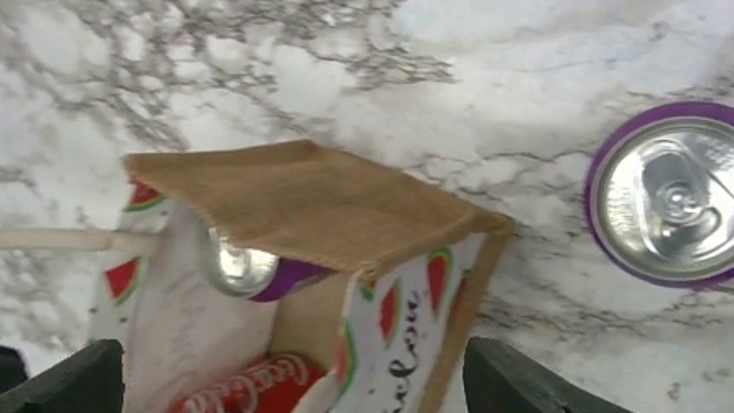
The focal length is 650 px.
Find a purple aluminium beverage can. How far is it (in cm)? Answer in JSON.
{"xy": [688, 190], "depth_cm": 21.0}
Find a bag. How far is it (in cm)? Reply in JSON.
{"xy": [410, 252], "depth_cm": 27.4}
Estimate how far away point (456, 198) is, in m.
0.367
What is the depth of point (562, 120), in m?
0.334
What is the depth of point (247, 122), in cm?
43.9
